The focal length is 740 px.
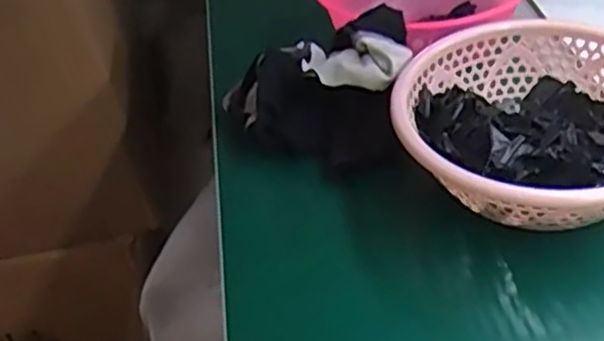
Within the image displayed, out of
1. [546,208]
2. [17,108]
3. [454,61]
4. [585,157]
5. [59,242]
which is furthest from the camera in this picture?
[59,242]

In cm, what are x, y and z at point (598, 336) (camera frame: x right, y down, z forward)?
(18.6, 10.4, 45.0)

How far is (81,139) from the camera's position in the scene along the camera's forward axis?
91.5 cm

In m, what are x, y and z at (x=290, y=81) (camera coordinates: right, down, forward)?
(-0.009, -0.070, 0.593)

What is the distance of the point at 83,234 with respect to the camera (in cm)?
106.3

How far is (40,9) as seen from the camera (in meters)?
0.791

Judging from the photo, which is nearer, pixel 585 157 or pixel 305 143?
pixel 585 157

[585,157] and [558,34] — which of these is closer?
[585,157]

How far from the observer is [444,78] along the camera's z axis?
563 mm

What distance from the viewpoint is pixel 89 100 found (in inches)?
34.44

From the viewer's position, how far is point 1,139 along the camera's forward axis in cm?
86.7

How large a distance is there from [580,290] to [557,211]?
63 millimetres

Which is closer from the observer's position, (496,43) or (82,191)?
(496,43)

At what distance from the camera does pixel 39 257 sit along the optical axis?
1028mm

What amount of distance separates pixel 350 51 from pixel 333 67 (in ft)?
0.060

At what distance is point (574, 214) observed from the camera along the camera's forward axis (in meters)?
0.455

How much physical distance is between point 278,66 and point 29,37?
318 millimetres

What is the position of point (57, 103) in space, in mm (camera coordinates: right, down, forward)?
(-271, -74, 854)

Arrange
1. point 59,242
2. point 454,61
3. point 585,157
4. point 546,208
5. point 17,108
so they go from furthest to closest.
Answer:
point 59,242 > point 17,108 > point 454,61 > point 585,157 > point 546,208

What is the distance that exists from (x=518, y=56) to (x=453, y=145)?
4.32 inches

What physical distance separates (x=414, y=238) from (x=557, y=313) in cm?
10.9

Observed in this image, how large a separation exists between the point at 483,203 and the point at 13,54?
1.742 ft

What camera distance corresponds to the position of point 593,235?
18.93 inches
